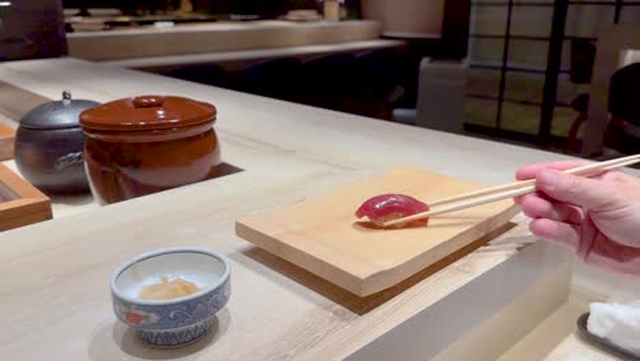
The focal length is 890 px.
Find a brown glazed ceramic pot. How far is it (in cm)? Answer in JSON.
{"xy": [148, 145], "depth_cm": 102.7}
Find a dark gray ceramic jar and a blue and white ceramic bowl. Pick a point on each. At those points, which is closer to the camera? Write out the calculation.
Dark gray ceramic jar: pixel (54, 146), depth ≈ 115.2 cm
Blue and white ceramic bowl: pixel (177, 309), depth ≈ 71.8 cm
Depths: 71.8 < 115.2
Closer to the camera: blue and white ceramic bowl
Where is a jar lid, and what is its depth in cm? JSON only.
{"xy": [148, 114], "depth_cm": 102.4}
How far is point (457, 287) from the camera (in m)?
0.812
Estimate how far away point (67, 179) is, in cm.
117.7
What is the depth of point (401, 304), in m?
0.793
